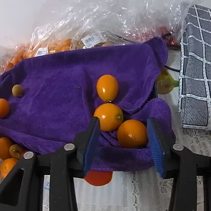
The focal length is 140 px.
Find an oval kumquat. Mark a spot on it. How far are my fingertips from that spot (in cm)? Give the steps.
Where the fingertips would meet: pixel (124, 123), depth ≈ 12.9 cm
Oval kumquat: pixel (107, 87), depth ≈ 18.9 cm
Forward = object depth − fingertip depth = 18.9 − 12.9 = 6.0 cm
Right of the fingertips ≈ -2.3 cm
Down from the fingertips ≈ -3.2 cm
Total distance = √(forward² + right² + down²) = √(6.0² + (-2.3)² + (-3.2)²) = 7.2 cm
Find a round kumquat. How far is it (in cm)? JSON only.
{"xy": [108, 117], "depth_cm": 14.9}
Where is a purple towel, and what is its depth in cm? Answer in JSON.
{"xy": [66, 112], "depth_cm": 19.4}
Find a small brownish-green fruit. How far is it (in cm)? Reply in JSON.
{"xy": [18, 90], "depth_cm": 22.8}
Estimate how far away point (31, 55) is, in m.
0.36
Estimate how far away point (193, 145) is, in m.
0.14
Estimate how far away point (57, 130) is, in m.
0.17
